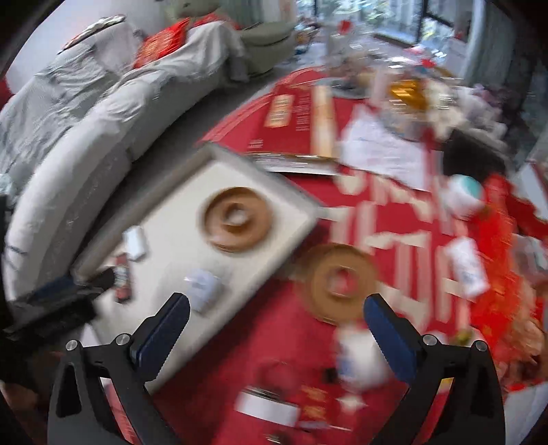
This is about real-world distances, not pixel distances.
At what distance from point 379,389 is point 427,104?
0.430 metres

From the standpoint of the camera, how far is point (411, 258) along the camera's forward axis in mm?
213

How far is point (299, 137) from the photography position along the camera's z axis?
28.6 cm

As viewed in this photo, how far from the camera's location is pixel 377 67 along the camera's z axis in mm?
308

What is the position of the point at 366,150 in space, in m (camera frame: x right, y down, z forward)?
(0.141, -0.131, 0.293)

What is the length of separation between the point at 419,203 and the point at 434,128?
25.9 cm

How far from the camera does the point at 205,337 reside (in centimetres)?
15.6

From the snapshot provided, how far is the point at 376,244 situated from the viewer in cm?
22.5

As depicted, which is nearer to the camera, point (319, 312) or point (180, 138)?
point (319, 312)

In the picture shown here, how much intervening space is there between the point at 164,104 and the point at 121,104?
238 mm

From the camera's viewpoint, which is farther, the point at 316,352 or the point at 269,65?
the point at 269,65

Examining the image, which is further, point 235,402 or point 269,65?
point 269,65

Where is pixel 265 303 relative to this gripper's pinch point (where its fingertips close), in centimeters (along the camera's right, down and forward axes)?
(-1.2, 3.2, 7.2)

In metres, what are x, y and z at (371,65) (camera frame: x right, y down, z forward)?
(0.255, -0.452, 0.386)

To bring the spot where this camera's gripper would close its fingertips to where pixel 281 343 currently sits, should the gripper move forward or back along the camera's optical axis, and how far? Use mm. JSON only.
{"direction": "forward", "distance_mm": 53}

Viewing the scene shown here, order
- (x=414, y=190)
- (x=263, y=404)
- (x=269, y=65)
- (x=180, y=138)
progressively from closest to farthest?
(x=263, y=404), (x=414, y=190), (x=180, y=138), (x=269, y=65)

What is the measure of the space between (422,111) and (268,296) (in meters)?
0.387

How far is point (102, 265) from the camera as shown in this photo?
0.225 metres

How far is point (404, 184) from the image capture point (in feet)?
0.873

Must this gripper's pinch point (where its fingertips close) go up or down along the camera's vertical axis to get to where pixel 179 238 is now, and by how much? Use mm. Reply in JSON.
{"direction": "up", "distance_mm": 32}

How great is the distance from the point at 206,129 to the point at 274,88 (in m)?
0.828

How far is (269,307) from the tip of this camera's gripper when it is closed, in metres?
0.079

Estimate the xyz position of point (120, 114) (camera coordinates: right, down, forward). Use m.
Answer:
(-0.629, -0.483, 0.574)

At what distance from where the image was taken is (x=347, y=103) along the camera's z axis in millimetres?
383

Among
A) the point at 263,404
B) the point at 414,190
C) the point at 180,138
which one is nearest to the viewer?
the point at 263,404

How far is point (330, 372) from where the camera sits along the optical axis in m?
0.158

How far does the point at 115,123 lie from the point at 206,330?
0.867m
